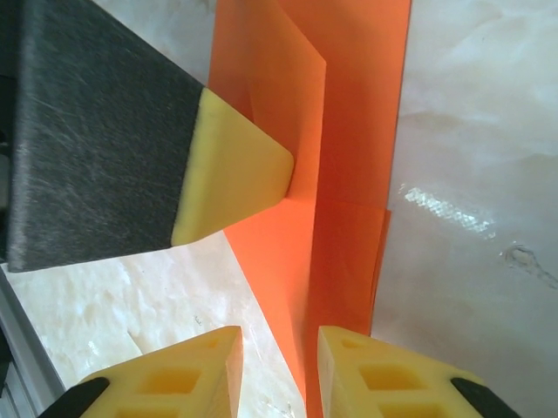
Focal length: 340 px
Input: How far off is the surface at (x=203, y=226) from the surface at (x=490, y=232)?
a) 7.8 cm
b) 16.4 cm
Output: a)
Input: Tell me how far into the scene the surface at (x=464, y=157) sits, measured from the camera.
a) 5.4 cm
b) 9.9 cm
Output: b)
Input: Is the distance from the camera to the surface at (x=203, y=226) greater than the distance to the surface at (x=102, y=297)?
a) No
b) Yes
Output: a)
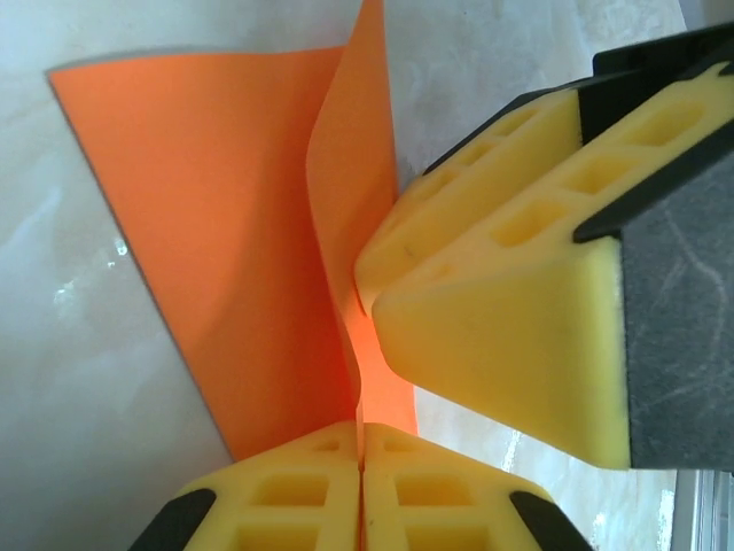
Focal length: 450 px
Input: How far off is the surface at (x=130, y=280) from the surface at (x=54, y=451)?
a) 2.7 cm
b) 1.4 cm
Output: a)
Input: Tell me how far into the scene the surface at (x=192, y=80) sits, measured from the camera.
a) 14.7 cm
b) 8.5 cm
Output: b)
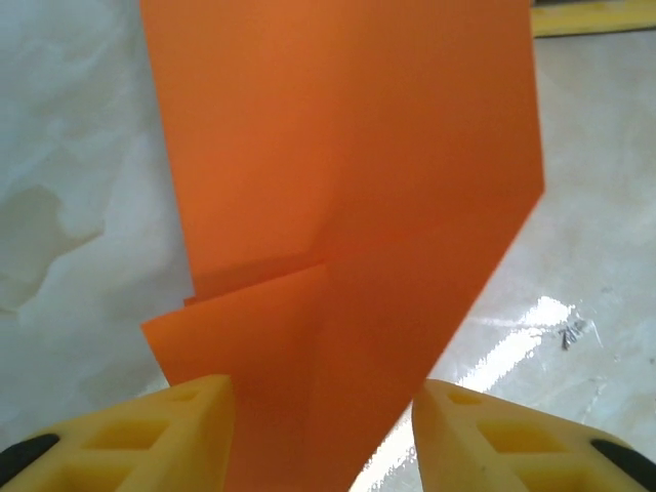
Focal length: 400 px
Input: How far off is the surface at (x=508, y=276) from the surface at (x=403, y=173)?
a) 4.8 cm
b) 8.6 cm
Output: a)
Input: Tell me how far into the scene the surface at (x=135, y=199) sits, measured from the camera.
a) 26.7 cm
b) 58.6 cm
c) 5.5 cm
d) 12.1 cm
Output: d)
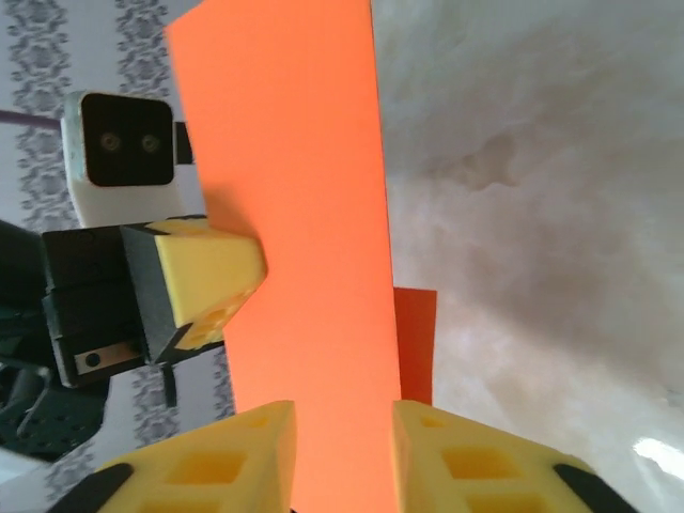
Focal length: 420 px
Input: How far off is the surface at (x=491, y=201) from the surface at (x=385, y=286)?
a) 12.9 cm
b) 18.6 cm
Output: a)
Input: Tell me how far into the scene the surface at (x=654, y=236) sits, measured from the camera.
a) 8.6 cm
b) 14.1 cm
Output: b)
